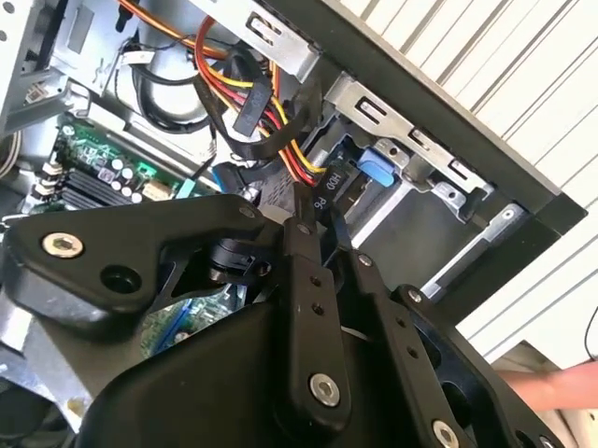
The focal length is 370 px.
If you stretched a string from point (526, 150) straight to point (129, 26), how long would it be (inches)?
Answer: 12.8
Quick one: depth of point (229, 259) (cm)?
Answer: 10.6
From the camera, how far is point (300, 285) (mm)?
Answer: 87
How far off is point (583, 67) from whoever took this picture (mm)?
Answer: 291
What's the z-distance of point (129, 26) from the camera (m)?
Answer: 0.217
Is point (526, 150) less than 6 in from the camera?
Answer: no
